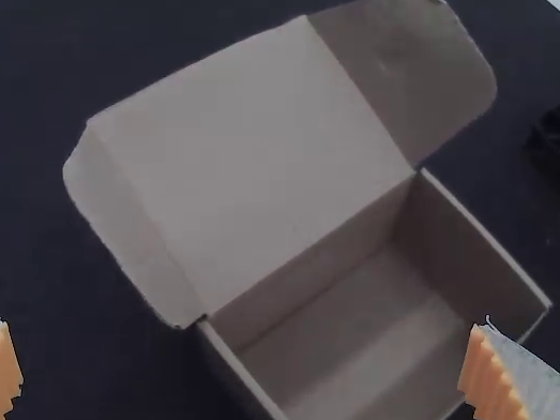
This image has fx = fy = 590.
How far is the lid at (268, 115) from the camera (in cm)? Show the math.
Physical size ≈ 12.5 cm
Edges: (225, 50), (341, 223)
Size in the image = sqrt((341 - 225)^2 + (223 - 50)^2) = 208 px
Depth = focal length * physical size / size in the image = 590 * 12.5 / 208 = 35.5 cm
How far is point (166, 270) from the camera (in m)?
0.288
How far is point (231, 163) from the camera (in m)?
0.332
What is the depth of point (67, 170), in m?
0.239
